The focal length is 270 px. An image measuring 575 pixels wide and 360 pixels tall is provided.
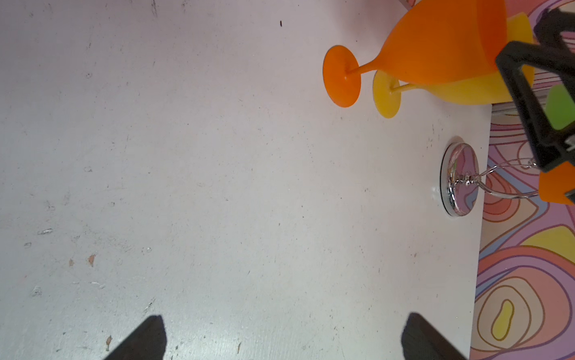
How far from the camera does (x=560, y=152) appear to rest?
0.18m

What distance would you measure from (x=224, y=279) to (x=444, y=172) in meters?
0.48

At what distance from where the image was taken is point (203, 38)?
0.25 m

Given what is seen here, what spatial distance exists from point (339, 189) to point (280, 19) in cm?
20.8

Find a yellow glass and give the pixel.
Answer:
[469,91]

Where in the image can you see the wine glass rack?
(456, 179)

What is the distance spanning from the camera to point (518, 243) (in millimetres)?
693

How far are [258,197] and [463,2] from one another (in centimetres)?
24.0

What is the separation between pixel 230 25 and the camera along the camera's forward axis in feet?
0.88

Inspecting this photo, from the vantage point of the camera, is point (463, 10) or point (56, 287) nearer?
point (56, 287)

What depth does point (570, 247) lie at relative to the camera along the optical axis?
620 mm

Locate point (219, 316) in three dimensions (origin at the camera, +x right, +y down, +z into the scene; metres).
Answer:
(-0.068, 0.126, 0.267)

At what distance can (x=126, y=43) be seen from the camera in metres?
0.21

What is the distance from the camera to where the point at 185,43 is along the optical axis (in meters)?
0.24

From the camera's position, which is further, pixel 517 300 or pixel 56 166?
pixel 517 300

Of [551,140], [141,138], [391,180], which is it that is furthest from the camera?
[391,180]

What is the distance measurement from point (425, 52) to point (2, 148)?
1.096 feet

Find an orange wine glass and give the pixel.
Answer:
(435, 49)

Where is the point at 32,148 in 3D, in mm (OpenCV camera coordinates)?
(-174, -20, 179)

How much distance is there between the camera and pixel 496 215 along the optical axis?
2.427 feet
